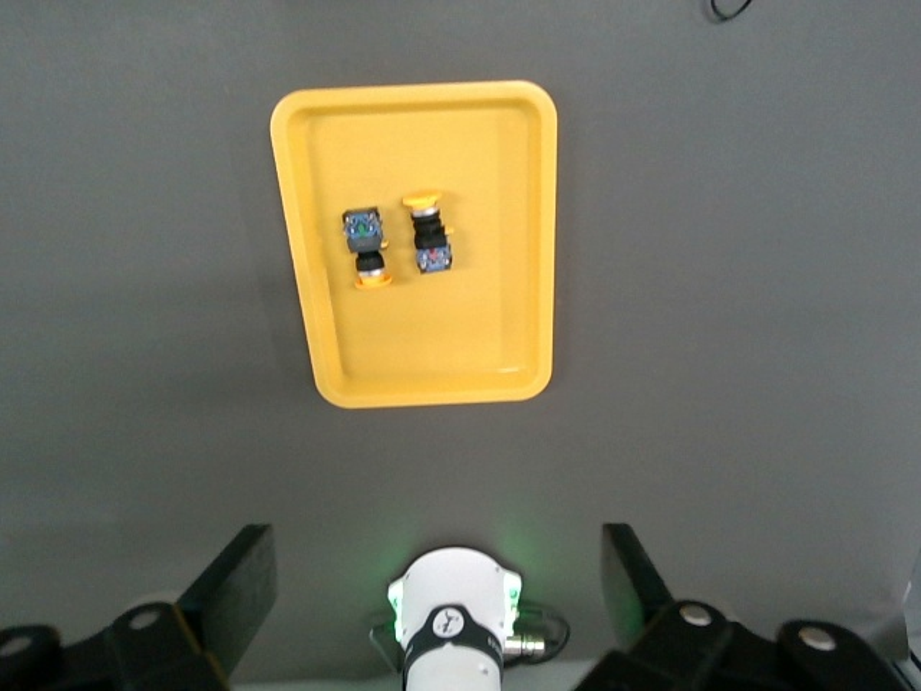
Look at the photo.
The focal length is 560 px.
<question>Tell me the width of the yellow tray in the real world.
Options: 265 millimeters | 122 millimeters</question>
<answer>265 millimeters</answer>
